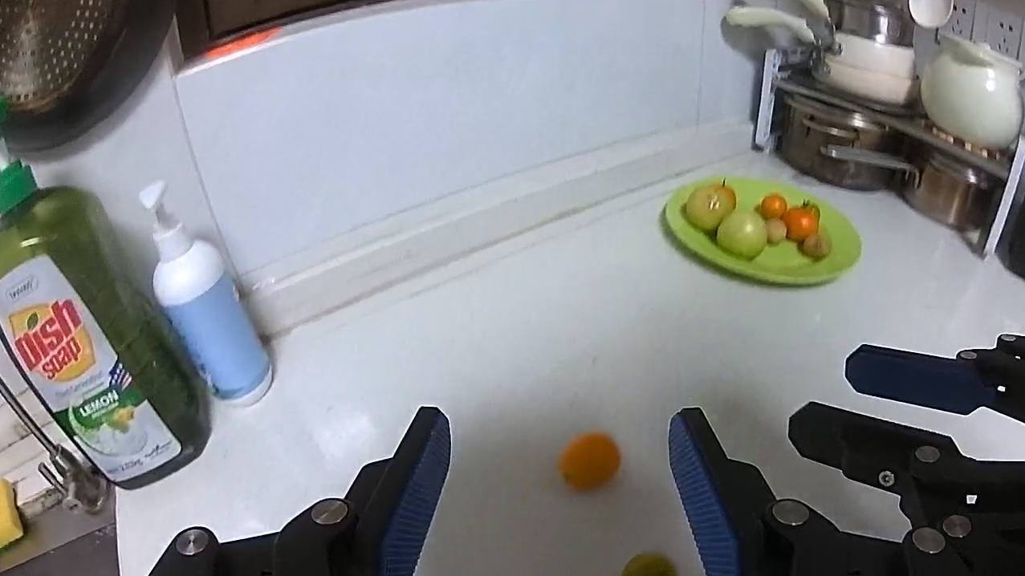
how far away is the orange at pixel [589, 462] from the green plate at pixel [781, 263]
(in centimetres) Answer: 30.8 centimeters
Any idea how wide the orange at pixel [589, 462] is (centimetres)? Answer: 3.7 centimeters
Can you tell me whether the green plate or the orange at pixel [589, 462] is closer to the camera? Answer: The orange
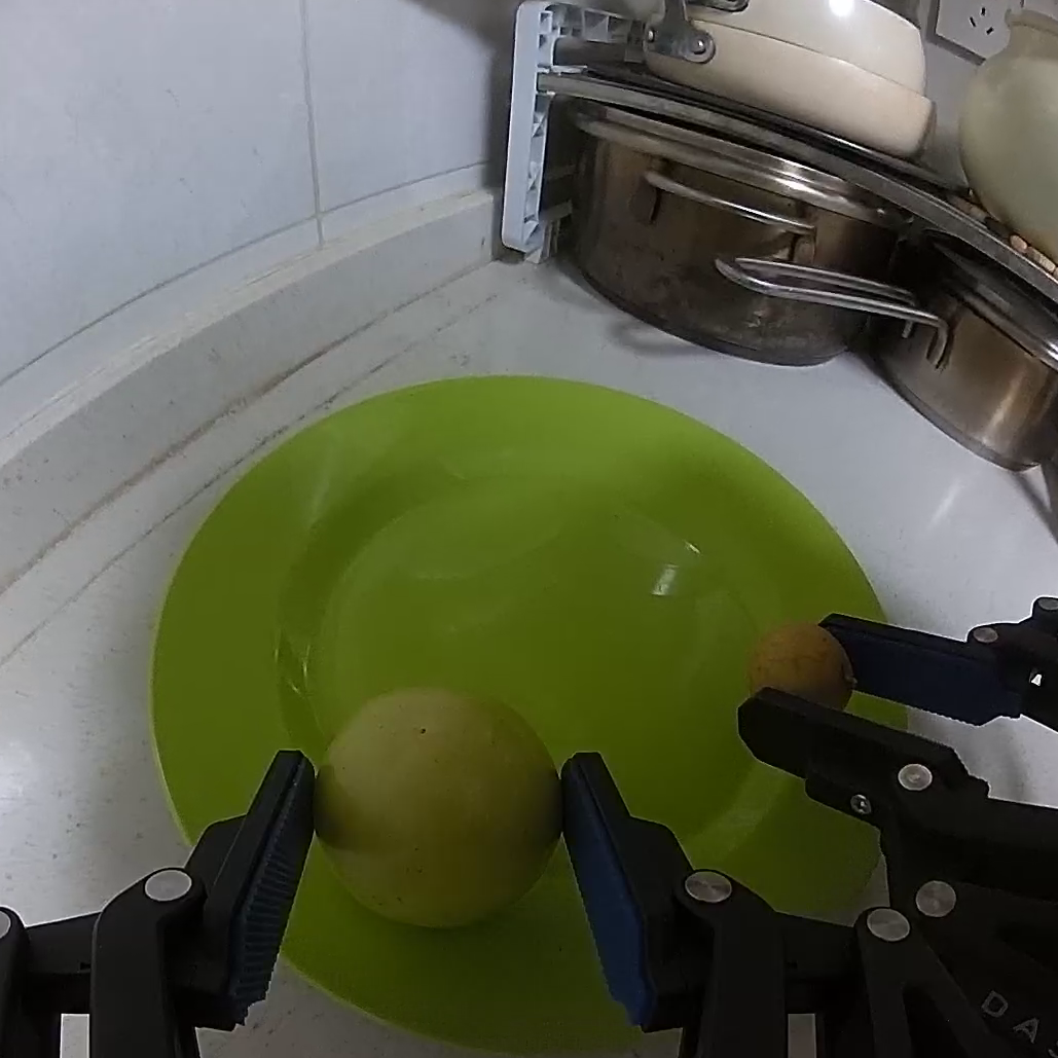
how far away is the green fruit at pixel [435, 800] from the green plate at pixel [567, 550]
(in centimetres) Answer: 12.2 centimeters
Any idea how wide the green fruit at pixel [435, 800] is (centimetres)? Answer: 4.5 centimeters
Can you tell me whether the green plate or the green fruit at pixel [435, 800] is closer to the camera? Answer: The green fruit
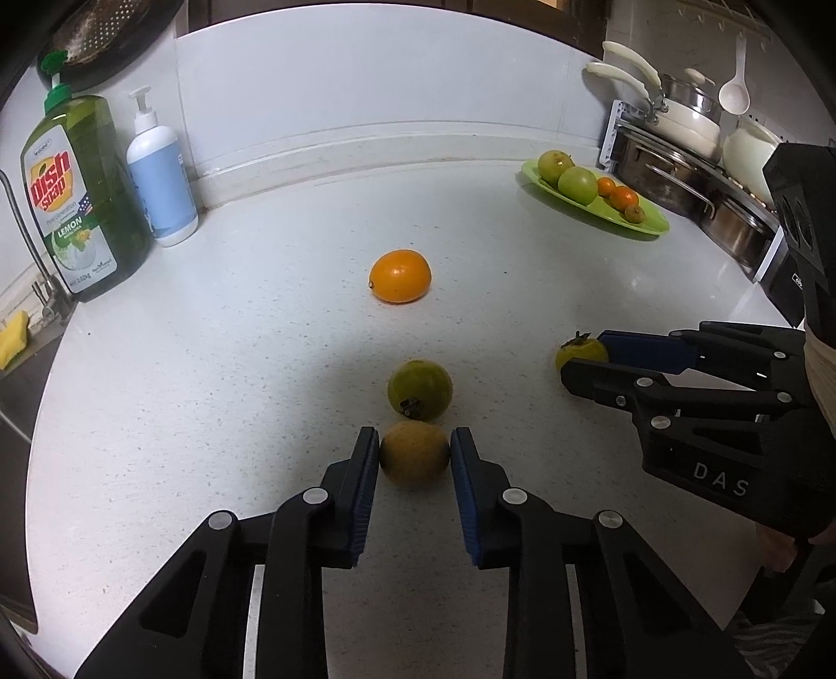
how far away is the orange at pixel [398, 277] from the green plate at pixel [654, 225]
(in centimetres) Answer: 37.1 centimeters
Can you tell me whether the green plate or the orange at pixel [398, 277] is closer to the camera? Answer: The orange
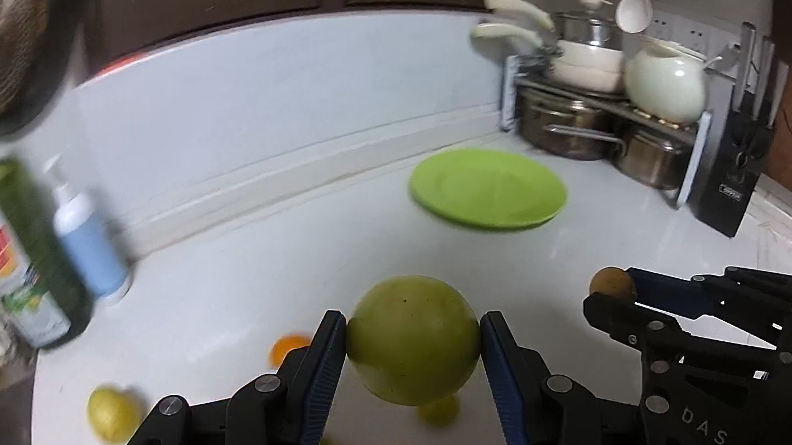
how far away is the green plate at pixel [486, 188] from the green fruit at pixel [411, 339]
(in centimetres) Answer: 41.4 centimeters
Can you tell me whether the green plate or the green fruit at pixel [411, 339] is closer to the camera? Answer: The green fruit
